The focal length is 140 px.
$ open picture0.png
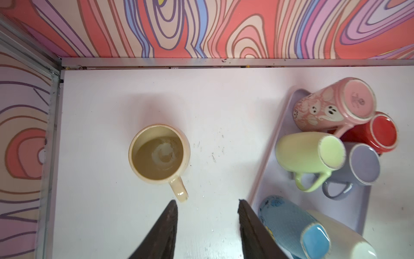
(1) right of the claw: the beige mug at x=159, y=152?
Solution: no
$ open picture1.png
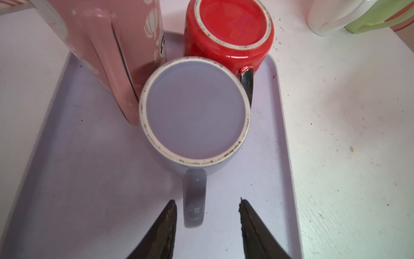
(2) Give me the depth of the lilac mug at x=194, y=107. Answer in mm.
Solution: approx. 99 mm
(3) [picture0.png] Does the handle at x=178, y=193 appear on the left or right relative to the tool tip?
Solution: left
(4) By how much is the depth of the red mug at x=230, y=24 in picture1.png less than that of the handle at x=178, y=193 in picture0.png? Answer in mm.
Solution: 108 mm
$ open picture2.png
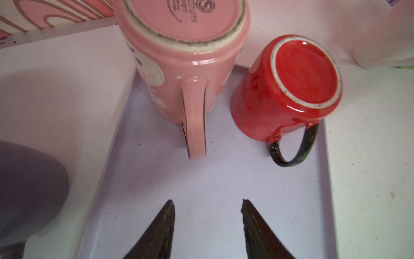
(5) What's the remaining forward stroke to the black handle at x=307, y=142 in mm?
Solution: approx. 54 mm
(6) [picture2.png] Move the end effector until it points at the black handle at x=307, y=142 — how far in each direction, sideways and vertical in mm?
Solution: right 96 mm; up 15 mm
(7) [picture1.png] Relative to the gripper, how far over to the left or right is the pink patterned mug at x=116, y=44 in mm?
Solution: left 61 mm
